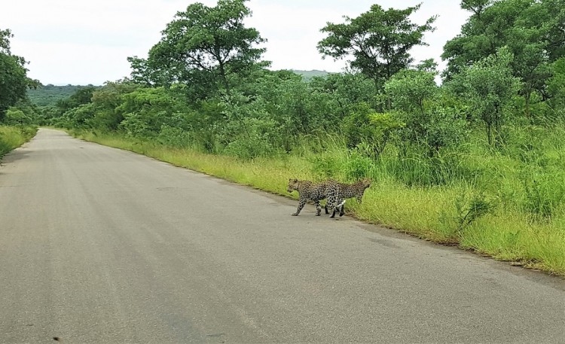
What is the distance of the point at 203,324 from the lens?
4.27 metres

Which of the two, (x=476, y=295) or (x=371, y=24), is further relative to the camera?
(x=371, y=24)

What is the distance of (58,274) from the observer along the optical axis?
581 cm

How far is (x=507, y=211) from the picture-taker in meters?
7.87

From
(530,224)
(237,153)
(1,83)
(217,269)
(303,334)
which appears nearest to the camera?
(303,334)

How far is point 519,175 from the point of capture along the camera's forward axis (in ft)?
32.2

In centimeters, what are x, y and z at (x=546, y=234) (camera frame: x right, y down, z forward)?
(350, 83, 639)

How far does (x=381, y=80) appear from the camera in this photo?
934 inches

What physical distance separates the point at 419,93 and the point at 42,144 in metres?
36.9

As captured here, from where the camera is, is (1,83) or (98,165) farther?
(1,83)

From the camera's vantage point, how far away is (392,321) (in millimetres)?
4227

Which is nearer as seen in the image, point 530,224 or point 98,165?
point 530,224

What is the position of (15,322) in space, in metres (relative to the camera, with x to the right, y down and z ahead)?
(-2.44, 1.37, 4.40)

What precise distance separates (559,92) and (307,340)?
17.0 m

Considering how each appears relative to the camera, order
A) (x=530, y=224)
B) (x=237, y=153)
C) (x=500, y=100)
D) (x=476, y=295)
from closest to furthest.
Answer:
(x=476, y=295)
(x=530, y=224)
(x=500, y=100)
(x=237, y=153)

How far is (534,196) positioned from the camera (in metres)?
8.22

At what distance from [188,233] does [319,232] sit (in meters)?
2.15

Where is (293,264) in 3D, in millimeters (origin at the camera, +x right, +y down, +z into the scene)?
(136, 1158, 6023)

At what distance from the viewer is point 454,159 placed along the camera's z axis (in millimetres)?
11273

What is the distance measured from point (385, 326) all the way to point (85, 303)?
9.65 feet

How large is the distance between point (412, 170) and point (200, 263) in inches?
285

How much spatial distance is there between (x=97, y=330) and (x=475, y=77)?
10883 mm

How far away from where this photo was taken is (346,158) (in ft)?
42.5
